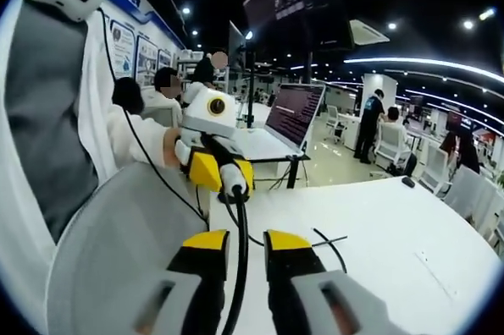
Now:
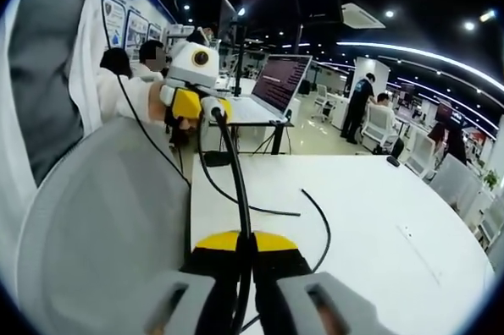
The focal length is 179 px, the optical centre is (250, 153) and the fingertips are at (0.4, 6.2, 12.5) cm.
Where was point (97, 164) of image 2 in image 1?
[115, 214]
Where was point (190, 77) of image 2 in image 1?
[206, 126]
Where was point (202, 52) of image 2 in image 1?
[218, 99]
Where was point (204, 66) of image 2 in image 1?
[221, 115]
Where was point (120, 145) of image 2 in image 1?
[136, 191]
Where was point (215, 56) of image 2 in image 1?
[231, 103]
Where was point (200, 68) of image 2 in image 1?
[216, 117]
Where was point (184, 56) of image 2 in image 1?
[199, 103]
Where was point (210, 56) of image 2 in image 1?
[226, 103]
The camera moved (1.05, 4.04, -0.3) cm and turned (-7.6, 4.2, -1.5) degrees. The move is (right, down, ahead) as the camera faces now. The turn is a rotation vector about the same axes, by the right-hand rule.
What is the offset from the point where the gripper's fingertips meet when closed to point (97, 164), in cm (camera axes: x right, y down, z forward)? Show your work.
Match in image 1: (115, 214)
Lens distortion: too large to triangulate
Depth ~ 18.3 cm
Right of the camera ~ -21.5 cm
Down from the camera ~ 1.6 cm
From the fingertips = (right, down, depth) - fingertips = (-21.5, 1.6, 18.3) - (0.4, 6.2, 12.5) = (-21.9, -4.6, 5.8) cm
Would the fingertips close on that exact spot? no
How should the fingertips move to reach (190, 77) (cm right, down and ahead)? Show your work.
Match in image 1: (206, 126)
Lens distortion: too large to triangulate
Depth ~ 22.7 cm
Right of the camera ~ -8.6 cm
Down from the camera ~ -10.8 cm
From the fingertips = (right, down, depth) - fingertips = (-8.6, -10.8, 22.7) - (0.4, 6.2, 12.5) = (-9.0, -17.0, 10.2) cm
Would the fingertips close on that exact spot? no
